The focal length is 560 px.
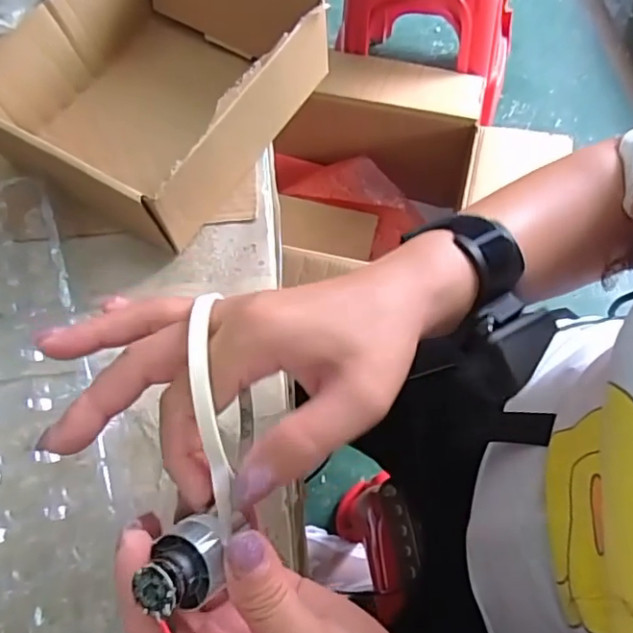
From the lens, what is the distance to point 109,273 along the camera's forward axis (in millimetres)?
401

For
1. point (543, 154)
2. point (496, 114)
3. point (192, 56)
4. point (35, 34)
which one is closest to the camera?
point (35, 34)

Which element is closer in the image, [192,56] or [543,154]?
[192,56]

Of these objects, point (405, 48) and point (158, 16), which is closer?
point (158, 16)

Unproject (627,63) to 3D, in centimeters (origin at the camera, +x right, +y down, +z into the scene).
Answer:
(81.0, -65.8, 140.1)

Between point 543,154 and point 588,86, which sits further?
point 588,86

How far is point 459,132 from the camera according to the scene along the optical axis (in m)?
1.001

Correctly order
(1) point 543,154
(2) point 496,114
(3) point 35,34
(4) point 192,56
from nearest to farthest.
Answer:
(3) point 35,34, (4) point 192,56, (1) point 543,154, (2) point 496,114

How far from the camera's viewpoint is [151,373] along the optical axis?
22.6cm

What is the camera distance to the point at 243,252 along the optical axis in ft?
1.323

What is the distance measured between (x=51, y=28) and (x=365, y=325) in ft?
1.222

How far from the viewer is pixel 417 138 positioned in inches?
40.70

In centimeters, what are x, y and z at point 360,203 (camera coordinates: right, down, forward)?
(9.2, -23.0, 111.8)

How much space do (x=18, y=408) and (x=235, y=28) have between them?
1.068 feet

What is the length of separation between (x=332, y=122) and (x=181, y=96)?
57.5 cm

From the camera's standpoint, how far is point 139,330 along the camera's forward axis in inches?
9.51

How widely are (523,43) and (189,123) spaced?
53.17 inches

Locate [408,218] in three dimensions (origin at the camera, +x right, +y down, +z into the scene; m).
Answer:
(0.188, -0.199, 1.114)

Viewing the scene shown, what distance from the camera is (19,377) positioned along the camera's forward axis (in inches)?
14.57

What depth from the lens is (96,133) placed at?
17.80 inches

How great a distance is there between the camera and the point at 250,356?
21.1 centimetres

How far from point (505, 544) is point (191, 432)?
0.810 ft

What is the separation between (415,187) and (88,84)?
804mm
